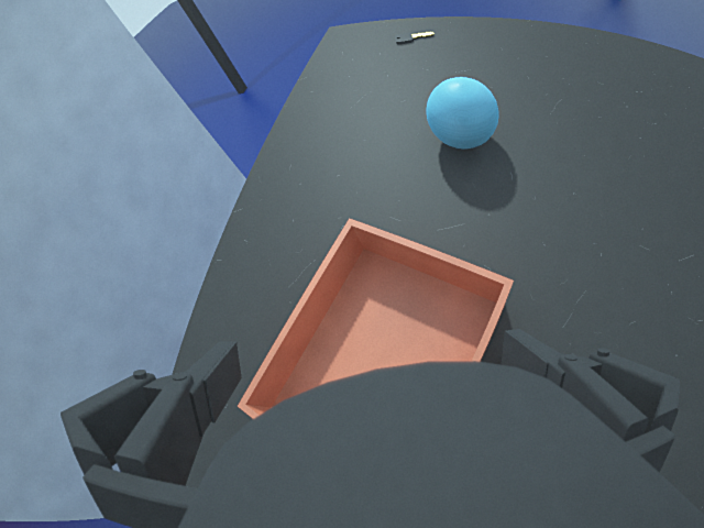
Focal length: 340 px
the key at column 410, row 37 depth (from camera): 31.7 cm
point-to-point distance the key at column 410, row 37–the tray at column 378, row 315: 30.4 cm
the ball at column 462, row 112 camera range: 19.7 cm
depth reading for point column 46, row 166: 35.0 cm
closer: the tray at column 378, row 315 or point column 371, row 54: the tray at column 378, row 315
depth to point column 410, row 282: 20.3 cm
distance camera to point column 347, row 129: 27.9 cm
